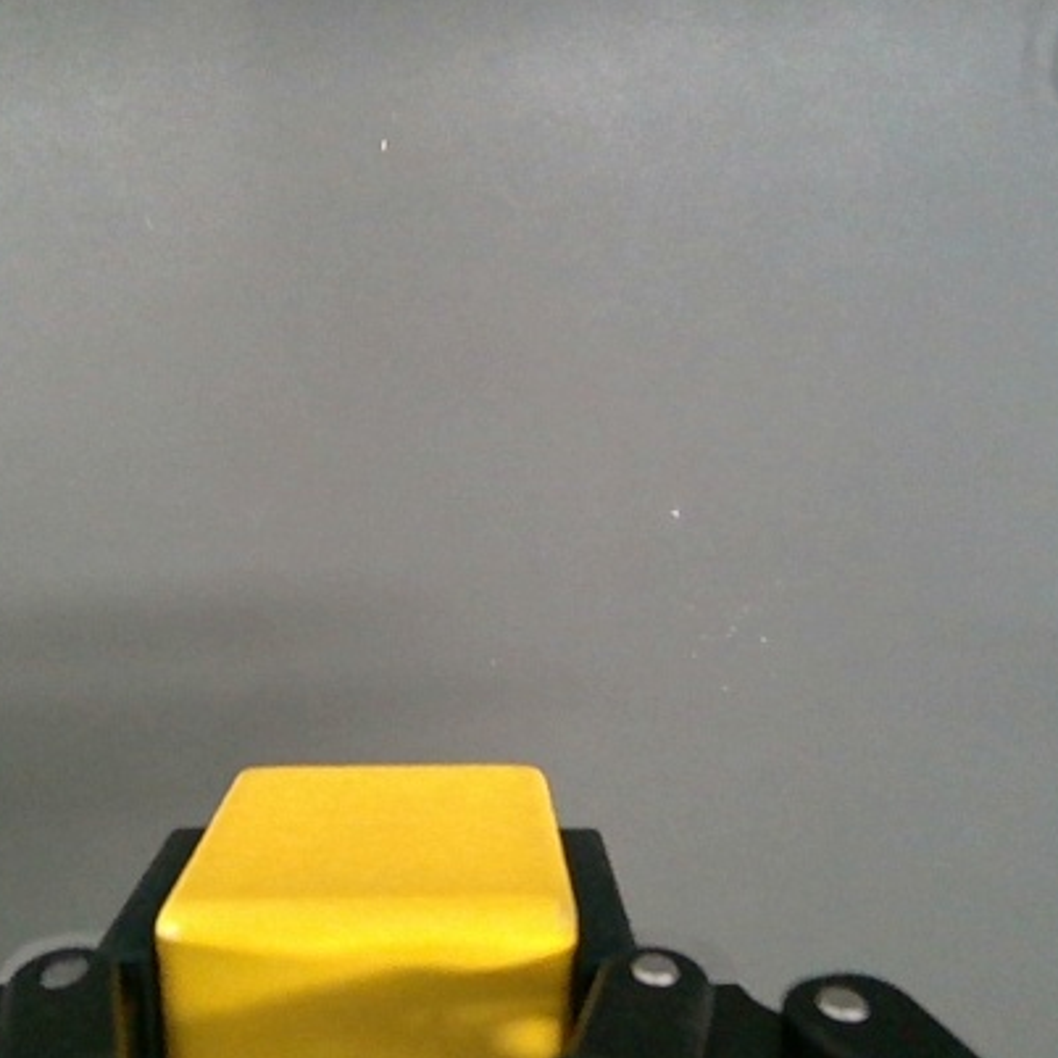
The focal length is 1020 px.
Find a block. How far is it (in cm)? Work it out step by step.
Position in the image: (364, 943)
Endpoints: (159, 964), (575, 964)
Apparent span = 575 - 159 = 416 px
Real span ≈ 4.8 cm
Depth = focal length · real span / apparent span = 1020 · 4.8 / 416 = 11.8 cm
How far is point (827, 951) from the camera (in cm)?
59.1
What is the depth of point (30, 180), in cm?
49.6
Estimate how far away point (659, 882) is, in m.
0.582
